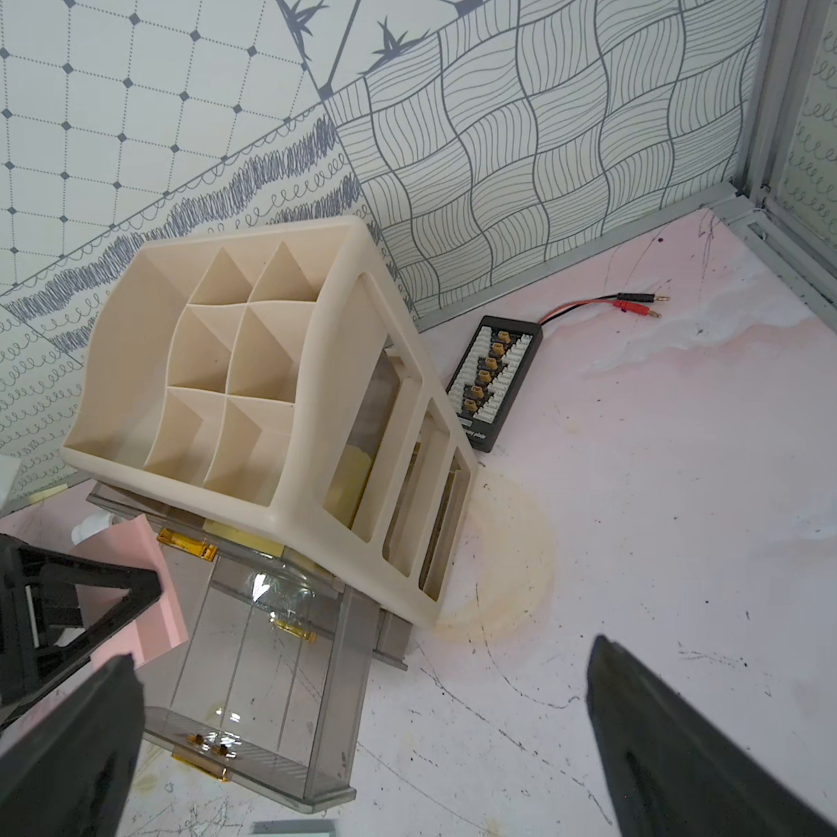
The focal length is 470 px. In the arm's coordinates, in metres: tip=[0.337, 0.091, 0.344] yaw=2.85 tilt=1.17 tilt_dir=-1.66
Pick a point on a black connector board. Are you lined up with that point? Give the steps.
Black connector board: pixel (494, 364)
Spot straight below the gripper: (551, 768)
Offset right in the picture ≈ 0.020 m (as if seen from straight overhead; perspective puts the point's pixel left of the landing spot)
Offset up in the picture ≈ 0.323 m
Picture right, in the arm's axes = (cos(yaw), sin(yaw)) = (cos(2.85), sin(2.85)) = (-0.958, 0.287)
Picture up, in the arm's axes = (-sin(yaw), cos(yaw)) = (-0.287, -0.958)
Move = offset right × picture right + offset up × picture up = 0.020 × (-0.958, 0.287) + 0.323 × (-0.287, -0.958) = (-0.112, -0.304) m
Target = tip + move = (0.337, 0.091) + (-0.112, -0.304) = (0.225, -0.213) m
Length of the move = √((-0.112)² + (-0.304)²) = 0.324 m
Lined up (within 0.02 m)? 0.324 ≥ 0.02, so no
